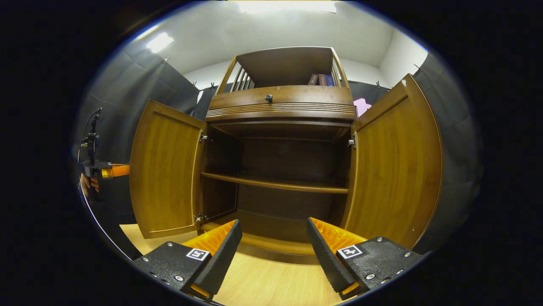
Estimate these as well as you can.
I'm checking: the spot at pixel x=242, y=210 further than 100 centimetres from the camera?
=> no
